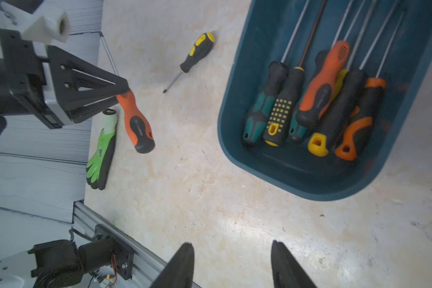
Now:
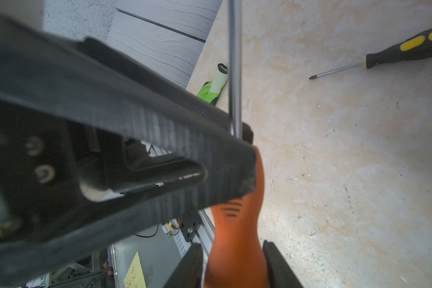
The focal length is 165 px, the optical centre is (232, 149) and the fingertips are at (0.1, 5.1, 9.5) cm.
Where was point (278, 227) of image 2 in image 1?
[181, 207]
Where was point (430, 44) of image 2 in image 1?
[198, 48]
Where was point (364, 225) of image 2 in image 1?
[218, 168]
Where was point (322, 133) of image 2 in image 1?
[181, 124]
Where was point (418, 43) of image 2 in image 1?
[194, 49]
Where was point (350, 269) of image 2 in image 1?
[222, 203]
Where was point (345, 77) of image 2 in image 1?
[180, 83]
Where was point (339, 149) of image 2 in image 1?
[192, 128]
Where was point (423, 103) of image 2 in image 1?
[214, 80]
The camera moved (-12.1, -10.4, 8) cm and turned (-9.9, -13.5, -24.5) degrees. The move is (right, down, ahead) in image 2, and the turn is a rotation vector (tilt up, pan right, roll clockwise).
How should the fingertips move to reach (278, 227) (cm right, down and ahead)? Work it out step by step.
Same point in image 1: (181, 207)
Lens distortion: small
With the camera's turn undone = (181, 207) rotated by (9.9, 13.5, 24.5) degrees = (210, 159)
Parallax in x = 210 - 278 = -68 px
Pixels from centre = 210 - 232 = -22 px
Depth = (focal length × move right - pixels from centre × move ahead) / parallax = (165 × (-12.1) - (-22) × 8) / (-68) = (-1996.5 - (-176)) / (-68) = -1820.5 / (-68) = 26.8 cm
Right of the camera ≈ 7.5 cm
Down from the camera ≈ 11.7 cm
From the fingertips = (right, down, depth) - fingertips = (7.5, 11.7, 26.8) - (0.1, 5.1, 9.5) = (7.4, 6.6, 17.3) cm
Between the fingers? no
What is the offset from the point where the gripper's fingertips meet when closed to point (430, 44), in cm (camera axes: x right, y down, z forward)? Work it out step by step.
Same point in image 1: (198, 48)
Lens distortion: small
With the camera's turn undone = (198, 48) rotated by (9.9, 13.5, 24.5) degrees = (292, 6)
Parallax in x = 292 - 430 = -138 px
Pixels from centre = 292 - 232 = 60 px
Depth = (focal length × move right - pixels from centre × move ahead) / parallax = (165 × (-12.1) - 60 × 8) / (-138) = (-1996.5 - 480) / (-138) = -2476.5 / (-138) = 17.9 cm
Right of the camera ≈ 21.3 cm
Down from the camera ≈ -10.6 cm
From the fingertips = (right, down, depth) - fingertips = (21.3, -10.6, 17.9) - (0.1, 5.1, 9.5) = (21.2, -15.7, 8.4) cm
Between the fingers? no
